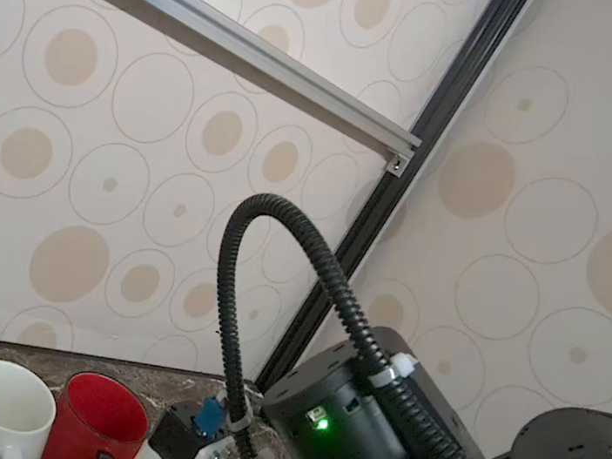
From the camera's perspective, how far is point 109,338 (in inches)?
30.74

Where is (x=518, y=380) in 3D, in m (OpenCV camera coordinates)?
(0.246, 0.171, 0.810)

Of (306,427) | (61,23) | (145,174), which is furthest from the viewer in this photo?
(145,174)

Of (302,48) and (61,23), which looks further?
(302,48)

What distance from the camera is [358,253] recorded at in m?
0.970

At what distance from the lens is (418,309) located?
907 millimetres

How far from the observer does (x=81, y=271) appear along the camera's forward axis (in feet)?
2.319

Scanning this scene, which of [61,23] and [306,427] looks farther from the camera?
[61,23]

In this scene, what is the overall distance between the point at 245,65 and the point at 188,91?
7.9cm

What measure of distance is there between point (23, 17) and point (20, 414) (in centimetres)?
35.2

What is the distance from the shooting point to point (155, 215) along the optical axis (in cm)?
73.9

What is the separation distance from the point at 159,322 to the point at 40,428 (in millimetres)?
395

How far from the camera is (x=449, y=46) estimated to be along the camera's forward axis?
2.994 feet

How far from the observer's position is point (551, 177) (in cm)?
84.1

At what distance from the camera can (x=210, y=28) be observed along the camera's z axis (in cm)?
61.9

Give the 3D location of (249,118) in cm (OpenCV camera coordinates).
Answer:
(-7.8, -13.4, 75.6)

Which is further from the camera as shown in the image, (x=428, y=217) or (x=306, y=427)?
(x=428, y=217)

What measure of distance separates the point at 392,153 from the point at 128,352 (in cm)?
48.5

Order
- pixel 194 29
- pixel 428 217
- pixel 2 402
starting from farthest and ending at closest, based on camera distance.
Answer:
pixel 428 217, pixel 194 29, pixel 2 402

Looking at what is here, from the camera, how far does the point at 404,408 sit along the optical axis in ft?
0.817

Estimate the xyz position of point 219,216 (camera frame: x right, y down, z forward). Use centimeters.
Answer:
(-12.4, -1.7, 80.6)

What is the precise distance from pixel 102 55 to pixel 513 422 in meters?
0.639

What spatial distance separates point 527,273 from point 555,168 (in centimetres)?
13.0
